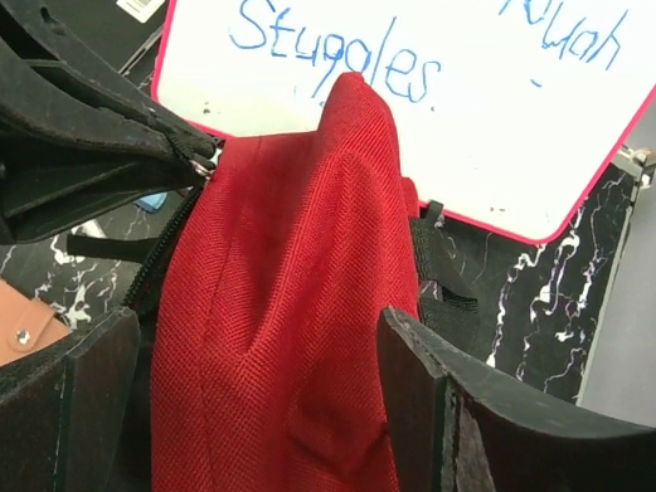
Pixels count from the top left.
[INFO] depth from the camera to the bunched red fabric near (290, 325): 14.3 centimetres
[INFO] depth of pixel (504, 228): 55.9 centimetres
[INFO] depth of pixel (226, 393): 13.1 centimetres
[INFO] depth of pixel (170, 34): 46.0 centimetres
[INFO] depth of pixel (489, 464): 7.3 centimetres
